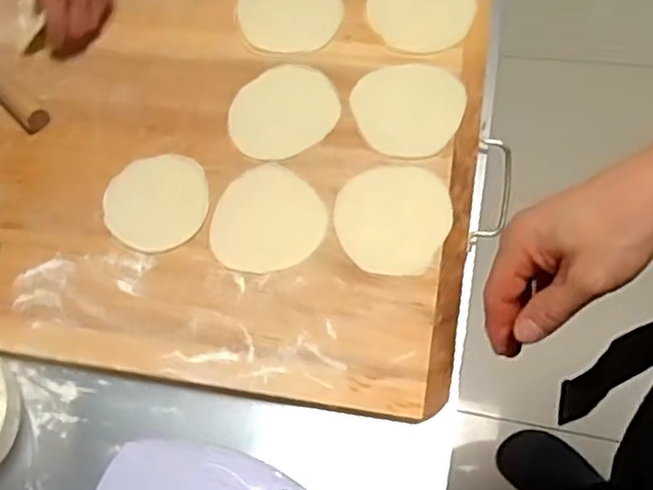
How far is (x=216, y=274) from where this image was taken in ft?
1.899

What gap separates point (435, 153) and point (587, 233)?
220mm

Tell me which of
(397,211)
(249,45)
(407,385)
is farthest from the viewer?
(249,45)

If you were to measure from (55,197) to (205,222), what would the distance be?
0.147 metres

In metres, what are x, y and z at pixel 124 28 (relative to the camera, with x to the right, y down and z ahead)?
(-0.206, -0.220, 0.685)

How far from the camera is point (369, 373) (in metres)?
0.542

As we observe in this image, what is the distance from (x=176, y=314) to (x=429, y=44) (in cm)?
33.9

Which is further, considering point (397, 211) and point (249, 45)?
point (249, 45)

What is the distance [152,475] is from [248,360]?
11.6 centimetres

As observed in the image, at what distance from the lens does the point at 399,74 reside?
25.28 inches

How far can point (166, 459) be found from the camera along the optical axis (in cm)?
52.1

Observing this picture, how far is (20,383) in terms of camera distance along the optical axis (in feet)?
1.929

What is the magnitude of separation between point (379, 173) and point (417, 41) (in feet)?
0.461

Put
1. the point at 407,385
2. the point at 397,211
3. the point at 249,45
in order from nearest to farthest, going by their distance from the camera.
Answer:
the point at 407,385 → the point at 397,211 → the point at 249,45

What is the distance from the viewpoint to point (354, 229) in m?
0.595

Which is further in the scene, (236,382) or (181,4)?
(181,4)

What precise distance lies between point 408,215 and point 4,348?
36.9cm

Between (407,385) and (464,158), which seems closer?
(407,385)

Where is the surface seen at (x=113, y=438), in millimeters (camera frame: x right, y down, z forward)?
(-181, 165, 563)

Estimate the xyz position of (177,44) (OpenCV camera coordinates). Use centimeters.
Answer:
(-14.9, -20.0, 67.7)

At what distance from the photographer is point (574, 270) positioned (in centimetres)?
41.3

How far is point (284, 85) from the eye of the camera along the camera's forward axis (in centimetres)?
64.4

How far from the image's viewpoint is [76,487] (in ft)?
1.799
